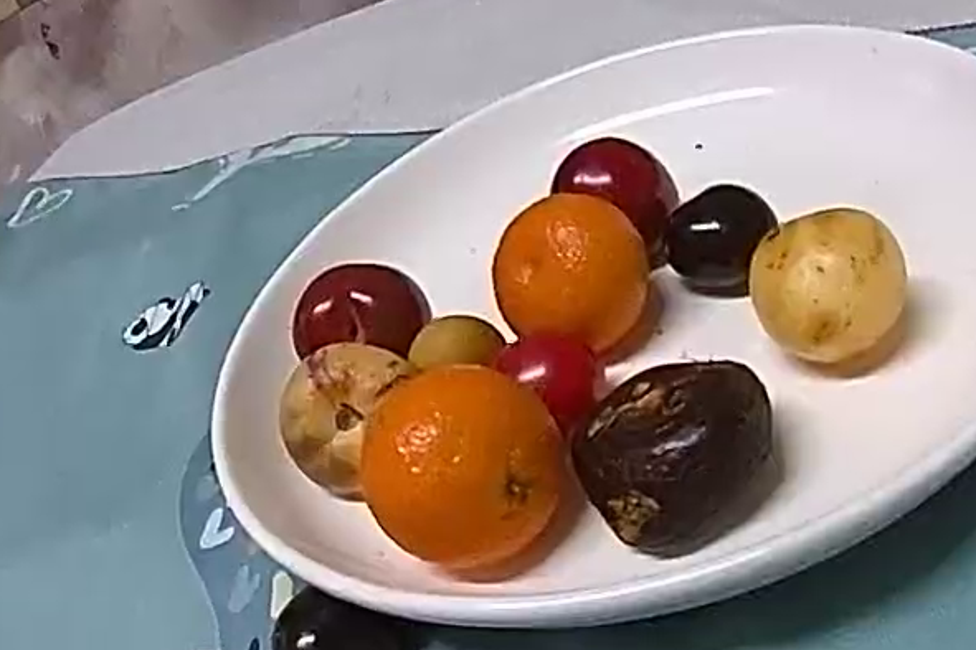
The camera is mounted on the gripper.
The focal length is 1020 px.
[request] Can I get the width of the orange seen at (575, 269)?
[reply] 1.7 inches
[request] How far does the camera sit from the orange seen at (575, 269)?
[reply] 10.5 inches
[request] Camera-to-white plate range?
[reply] 11.8 inches
